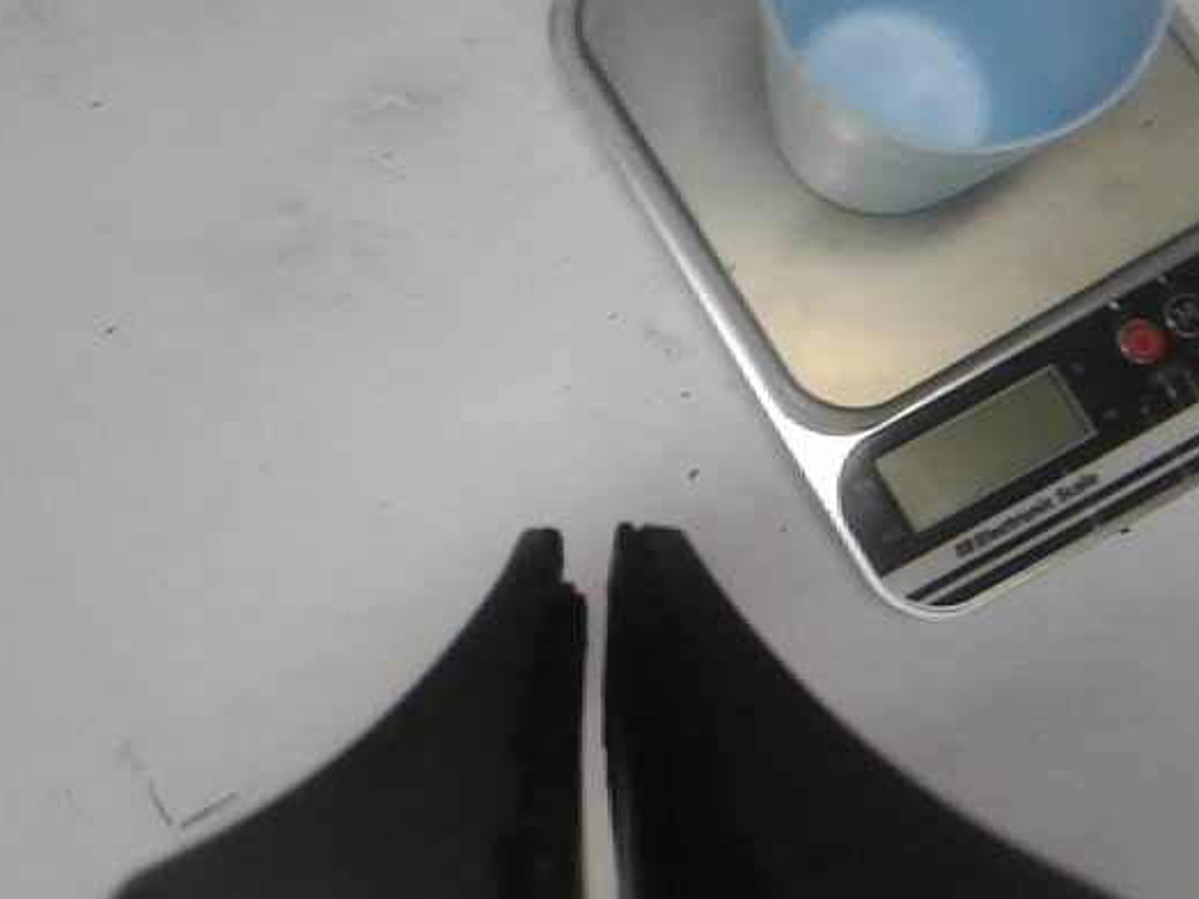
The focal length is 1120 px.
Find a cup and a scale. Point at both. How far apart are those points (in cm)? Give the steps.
Cup: at (961, 3), depth ≈ 27.8 cm
Scale: at (1007, 368), depth ≈ 29.5 cm
Offset in the image plane ≈ 9.1 cm
Depth offset = 29.5 - 27.8 = 1.7 cm
Distance = √(offset in the image plane² + depth offset²) = √(9.1² + 1.7²) = 9.3 cm
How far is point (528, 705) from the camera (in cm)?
8.3
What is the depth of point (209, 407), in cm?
32.5
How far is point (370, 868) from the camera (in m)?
0.061
